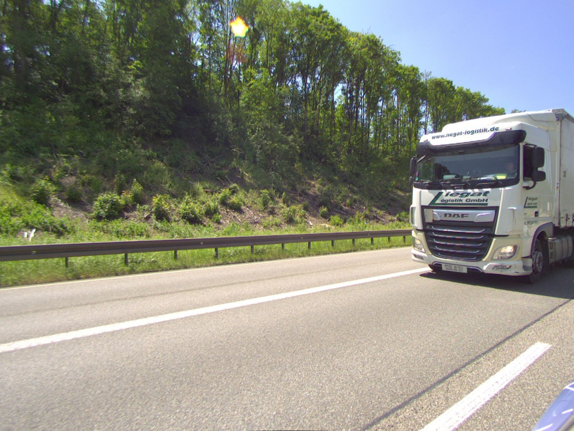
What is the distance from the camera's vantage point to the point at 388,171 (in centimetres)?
5518

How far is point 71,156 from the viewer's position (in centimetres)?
2471

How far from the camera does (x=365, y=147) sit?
2490 inches

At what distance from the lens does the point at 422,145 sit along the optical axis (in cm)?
882

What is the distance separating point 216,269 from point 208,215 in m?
13.4

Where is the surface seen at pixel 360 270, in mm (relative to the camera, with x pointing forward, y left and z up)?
(9202, -1908, -1372)

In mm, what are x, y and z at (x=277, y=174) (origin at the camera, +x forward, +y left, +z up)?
(35861, 966, 3945)

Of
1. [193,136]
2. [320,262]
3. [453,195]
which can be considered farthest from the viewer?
[193,136]

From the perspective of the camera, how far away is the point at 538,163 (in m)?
7.01

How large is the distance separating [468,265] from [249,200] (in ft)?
68.7

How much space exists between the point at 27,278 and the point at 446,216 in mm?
9142

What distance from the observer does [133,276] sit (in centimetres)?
832

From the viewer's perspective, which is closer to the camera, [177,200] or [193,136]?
[177,200]

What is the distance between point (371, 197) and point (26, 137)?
106 ft

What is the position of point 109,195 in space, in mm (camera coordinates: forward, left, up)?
(18907, 9360, 1001)

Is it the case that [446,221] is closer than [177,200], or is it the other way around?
[446,221]

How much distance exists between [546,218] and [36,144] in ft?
93.9

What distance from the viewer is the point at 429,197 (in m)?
8.49

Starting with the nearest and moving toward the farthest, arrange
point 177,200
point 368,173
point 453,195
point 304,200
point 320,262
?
point 453,195
point 320,262
point 177,200
point 304,200
point 368,173

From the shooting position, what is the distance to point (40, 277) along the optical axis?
24.9 ft

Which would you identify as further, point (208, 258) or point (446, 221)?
point (208, 258)

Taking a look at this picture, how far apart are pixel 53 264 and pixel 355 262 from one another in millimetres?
7956

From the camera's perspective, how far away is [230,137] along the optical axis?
132 feet
